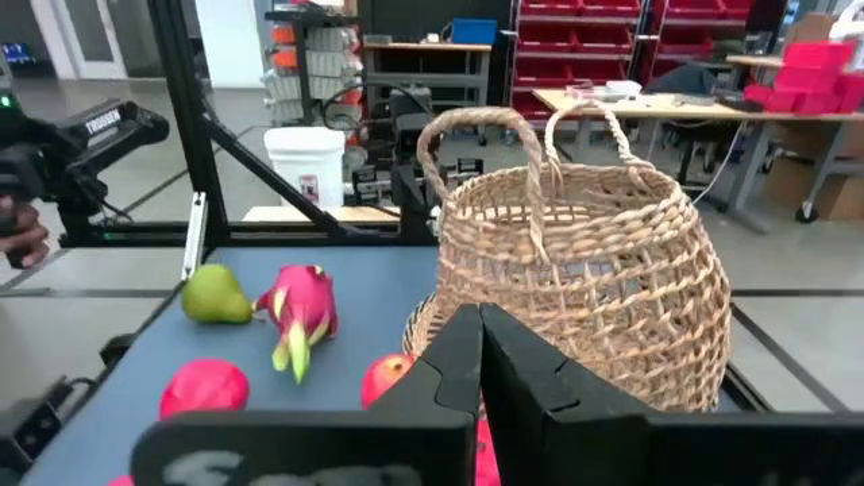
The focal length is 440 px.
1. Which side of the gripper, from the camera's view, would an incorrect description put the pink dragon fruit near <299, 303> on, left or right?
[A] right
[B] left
[A]
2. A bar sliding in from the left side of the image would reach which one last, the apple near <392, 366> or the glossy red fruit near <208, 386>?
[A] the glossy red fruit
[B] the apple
[B]
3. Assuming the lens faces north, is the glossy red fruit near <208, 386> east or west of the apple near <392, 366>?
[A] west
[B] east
[A]
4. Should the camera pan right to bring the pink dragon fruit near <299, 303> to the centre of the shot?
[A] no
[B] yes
[A]
